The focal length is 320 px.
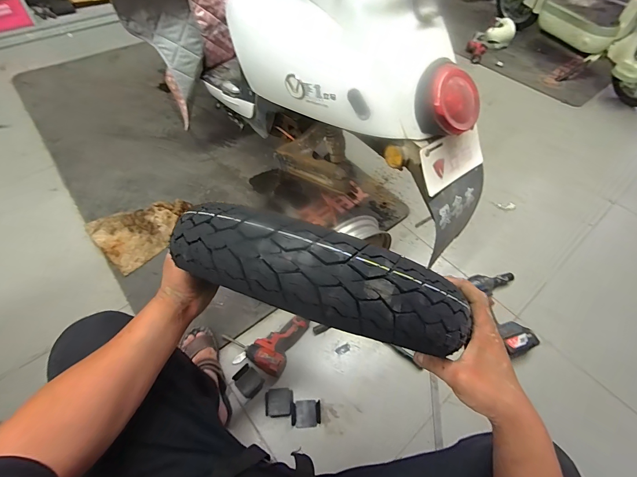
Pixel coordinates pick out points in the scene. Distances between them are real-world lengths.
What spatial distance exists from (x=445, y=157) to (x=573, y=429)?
4.105 feet

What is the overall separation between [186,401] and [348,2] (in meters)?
0.814

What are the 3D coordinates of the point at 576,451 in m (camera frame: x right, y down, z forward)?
(0.979, 0.810, 1.232)

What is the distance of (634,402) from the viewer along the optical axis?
1029mm

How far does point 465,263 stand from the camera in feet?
3.889

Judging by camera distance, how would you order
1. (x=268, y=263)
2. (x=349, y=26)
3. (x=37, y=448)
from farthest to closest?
(x=349, y=26) → (x=37, y=448) → (x=268, y=263)

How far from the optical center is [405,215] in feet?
4.286

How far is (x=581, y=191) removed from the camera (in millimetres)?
1552

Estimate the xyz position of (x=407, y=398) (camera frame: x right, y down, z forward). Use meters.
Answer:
(0.250, 0.448, 0.908)

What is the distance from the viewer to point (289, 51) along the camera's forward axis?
0.756 m

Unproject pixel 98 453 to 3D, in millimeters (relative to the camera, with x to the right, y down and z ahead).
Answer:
(-238, 233, 351)

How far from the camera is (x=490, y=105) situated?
200.0 cm

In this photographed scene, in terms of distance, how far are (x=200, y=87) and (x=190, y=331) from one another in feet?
3.870

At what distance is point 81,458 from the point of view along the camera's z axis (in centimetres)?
33.4

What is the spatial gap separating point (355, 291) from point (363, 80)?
590mm

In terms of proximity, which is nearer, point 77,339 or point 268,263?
point 268,263

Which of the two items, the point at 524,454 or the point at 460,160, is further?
the point at 460,160

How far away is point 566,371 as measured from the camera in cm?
131.2

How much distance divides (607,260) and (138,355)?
1576mm

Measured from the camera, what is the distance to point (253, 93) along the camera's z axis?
1005 mm

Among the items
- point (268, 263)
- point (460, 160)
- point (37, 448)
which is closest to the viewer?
point (268, 263)

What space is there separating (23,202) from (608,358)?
87.93 inches
